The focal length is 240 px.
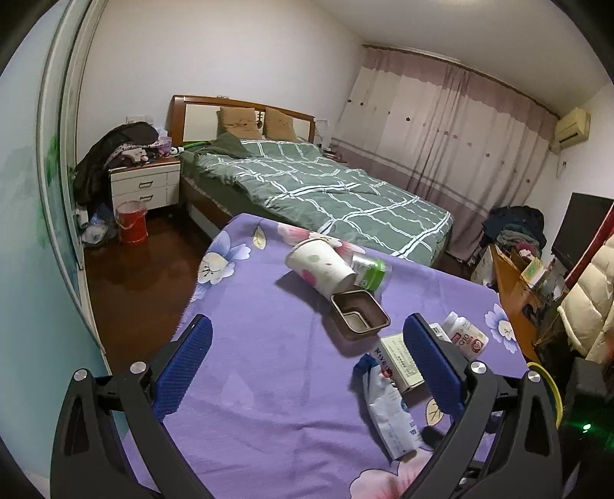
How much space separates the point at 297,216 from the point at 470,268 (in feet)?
8.30

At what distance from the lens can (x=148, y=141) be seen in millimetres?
1319

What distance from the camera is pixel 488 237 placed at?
6.298 ft

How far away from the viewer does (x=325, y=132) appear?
10.360 ft

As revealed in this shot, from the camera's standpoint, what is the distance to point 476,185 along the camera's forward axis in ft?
7.54

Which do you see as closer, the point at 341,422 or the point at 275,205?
the point at 341,422

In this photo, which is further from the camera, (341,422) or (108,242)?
(108,242)

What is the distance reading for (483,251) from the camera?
6.564 feet

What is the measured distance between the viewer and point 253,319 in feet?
0.89

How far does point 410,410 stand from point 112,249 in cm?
179.0

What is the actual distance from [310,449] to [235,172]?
137.9 centimetres

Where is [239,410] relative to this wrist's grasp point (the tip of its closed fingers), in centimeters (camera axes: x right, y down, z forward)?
(-5.8, 10.7, 4.4)

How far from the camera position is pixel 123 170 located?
1.20m

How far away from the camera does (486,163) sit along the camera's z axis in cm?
212.8

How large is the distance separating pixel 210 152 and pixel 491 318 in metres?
1.82

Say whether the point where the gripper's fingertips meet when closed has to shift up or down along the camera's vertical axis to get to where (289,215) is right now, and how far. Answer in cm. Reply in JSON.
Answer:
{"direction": "up", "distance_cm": 20.2}

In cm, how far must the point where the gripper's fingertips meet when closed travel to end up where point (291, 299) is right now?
18.9

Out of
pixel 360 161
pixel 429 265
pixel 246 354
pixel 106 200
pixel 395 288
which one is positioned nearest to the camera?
pixel 246 354

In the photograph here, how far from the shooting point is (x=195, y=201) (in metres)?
1.54

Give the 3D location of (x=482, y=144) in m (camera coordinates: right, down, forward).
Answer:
(2.218, -1.358, 2.087)

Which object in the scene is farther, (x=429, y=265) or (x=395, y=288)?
(x=429, y=265)

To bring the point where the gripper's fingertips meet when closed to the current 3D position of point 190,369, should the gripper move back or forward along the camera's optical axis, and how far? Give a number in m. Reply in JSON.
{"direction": "back", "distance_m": 0.048}

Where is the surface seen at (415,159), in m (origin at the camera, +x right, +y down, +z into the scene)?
(1.476, -1.252, 2.729)

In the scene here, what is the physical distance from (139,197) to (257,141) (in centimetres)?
113.1

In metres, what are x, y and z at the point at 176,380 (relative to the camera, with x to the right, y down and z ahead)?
(-0.048, 0.047, 0.070)

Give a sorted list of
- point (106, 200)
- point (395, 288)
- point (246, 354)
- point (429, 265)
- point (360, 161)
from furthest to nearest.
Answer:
point (360, 161)
point (106, 200)
point (429, 265)
point (395, 288)
point (246, 354)

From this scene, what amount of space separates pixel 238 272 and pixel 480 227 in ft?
10.07
